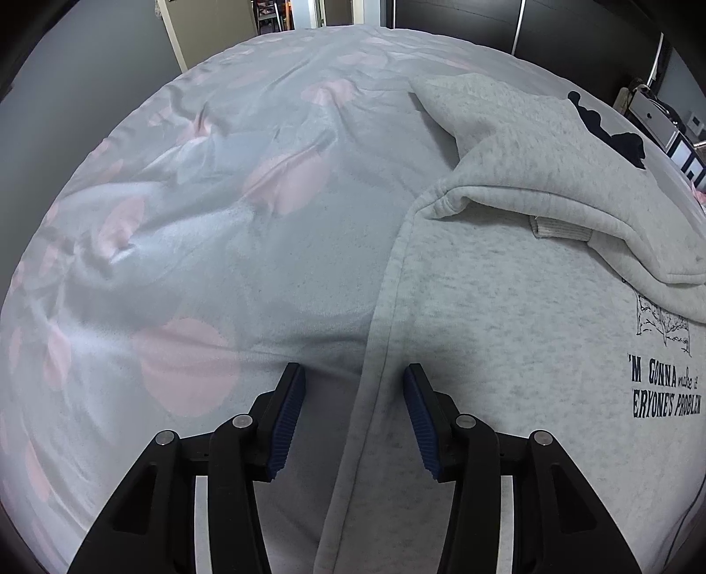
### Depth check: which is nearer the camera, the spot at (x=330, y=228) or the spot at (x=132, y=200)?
The spot at (x=330, y=228)

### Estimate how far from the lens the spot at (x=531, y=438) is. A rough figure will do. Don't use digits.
Sixty-three millimetres

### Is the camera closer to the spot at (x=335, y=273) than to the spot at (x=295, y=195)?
Yes

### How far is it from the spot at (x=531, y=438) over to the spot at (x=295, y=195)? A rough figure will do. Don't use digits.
One hundred eighty-one millimetres

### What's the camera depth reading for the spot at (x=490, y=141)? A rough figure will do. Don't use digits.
One hundred twenty-six millimetres

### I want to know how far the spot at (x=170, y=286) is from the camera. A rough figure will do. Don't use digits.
One hundred forty-eight millimetres

